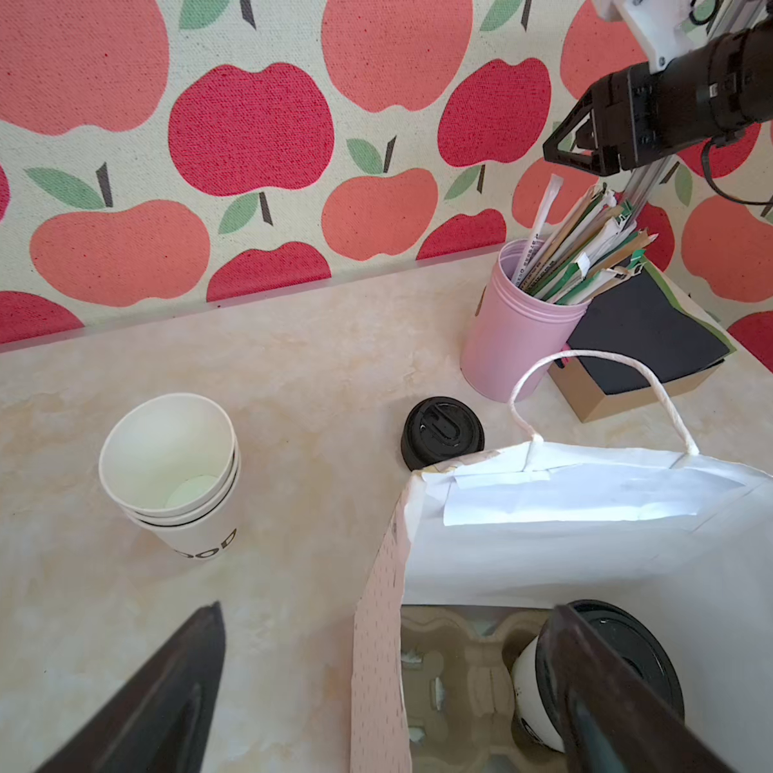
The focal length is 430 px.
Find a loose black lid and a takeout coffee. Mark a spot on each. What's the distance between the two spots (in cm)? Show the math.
Loose black lid: pixel (442, 432), depth ≈ 46.4 cm
Takeout coffee: pixel (531, 675), depth ≈ 29.5 cm
Gap across the image ≈ 14.0 cm
Depth gap = 46.4 − 29.5 = 16.9 cm
Straight-line distance = √(gap across the image² + depth gap²) = √(14.0² + 16.9²) = 21.9 cm
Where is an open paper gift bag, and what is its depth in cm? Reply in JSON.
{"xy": [578, 535], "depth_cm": 25.6}
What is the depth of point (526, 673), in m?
0.307
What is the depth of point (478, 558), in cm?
27.7
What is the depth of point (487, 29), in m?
0.524
